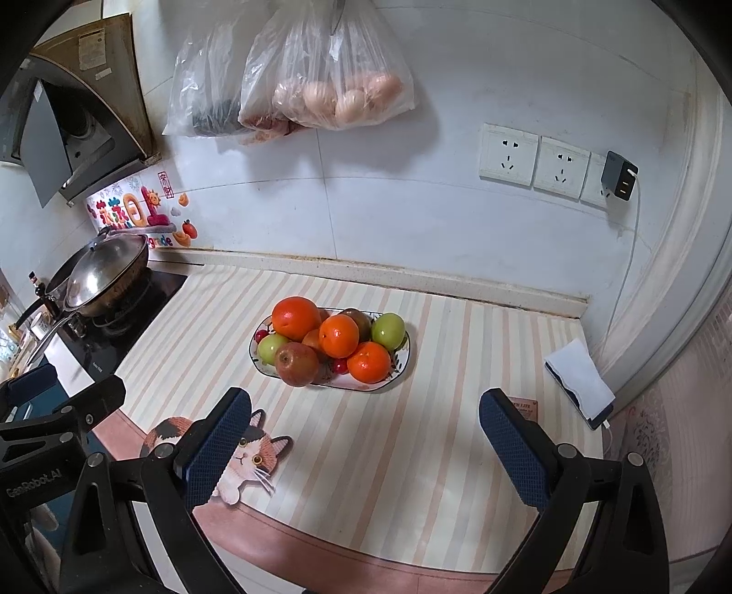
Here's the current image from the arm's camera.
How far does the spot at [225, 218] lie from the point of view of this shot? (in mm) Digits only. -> 603
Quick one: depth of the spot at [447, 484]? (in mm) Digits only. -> 316
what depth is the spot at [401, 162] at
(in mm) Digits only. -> 410
